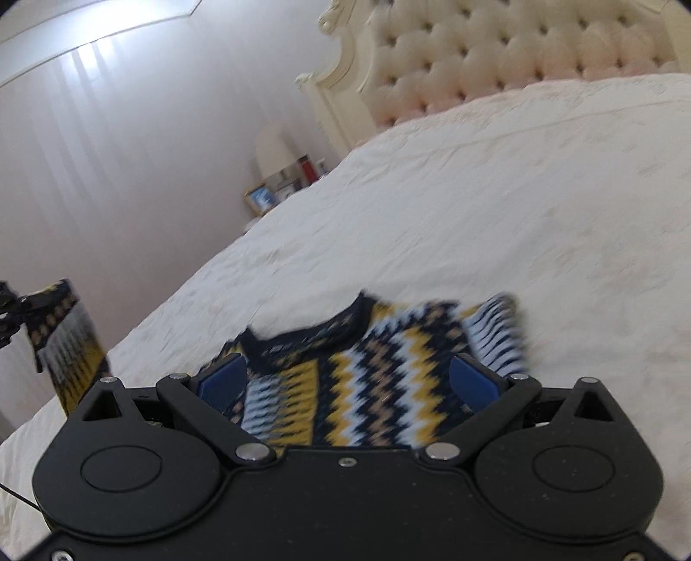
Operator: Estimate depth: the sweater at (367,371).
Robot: 26.7 cm
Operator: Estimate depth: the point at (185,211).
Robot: 138.4 cm
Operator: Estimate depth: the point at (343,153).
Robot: 134.9 cm
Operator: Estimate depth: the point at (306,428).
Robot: 24.4 cm
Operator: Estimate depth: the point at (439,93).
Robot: 94.6 cm
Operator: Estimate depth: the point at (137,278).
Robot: 123.1 cm
